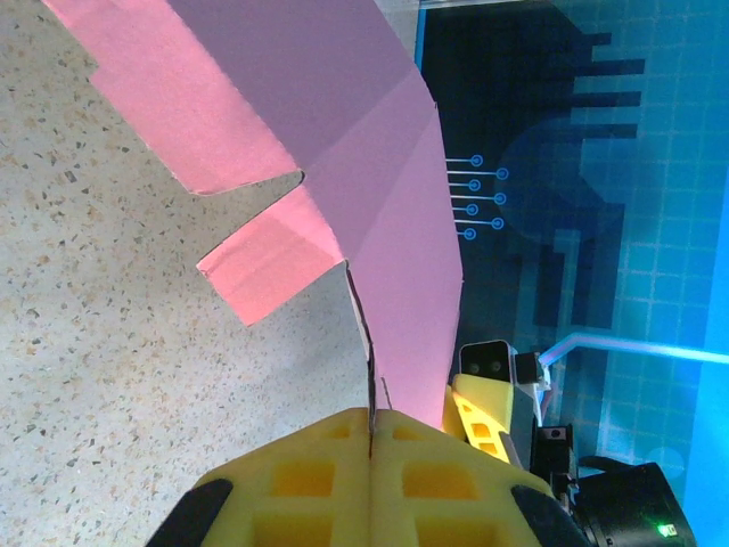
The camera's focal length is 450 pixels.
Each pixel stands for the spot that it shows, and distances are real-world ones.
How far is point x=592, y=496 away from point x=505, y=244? 41.0 cm
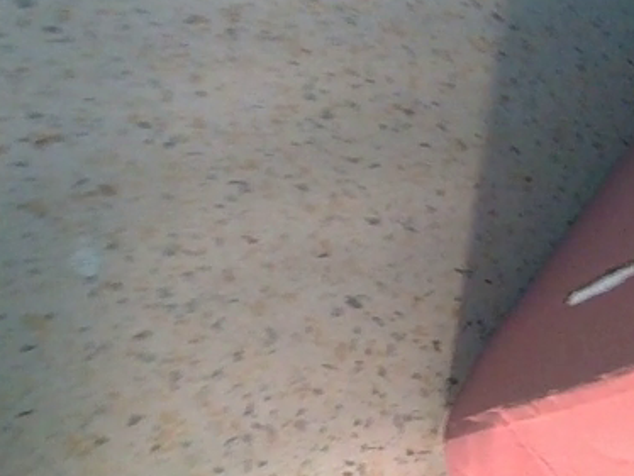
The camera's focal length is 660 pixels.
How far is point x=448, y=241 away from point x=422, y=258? 1.1 cm
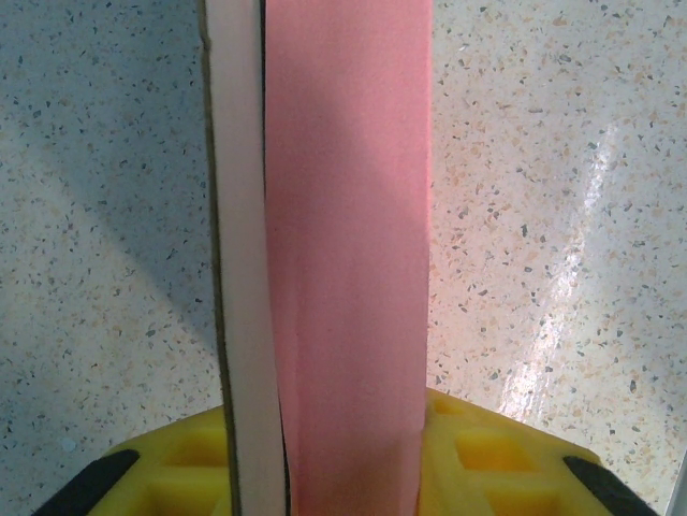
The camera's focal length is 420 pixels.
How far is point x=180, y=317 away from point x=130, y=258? 3.9 cm
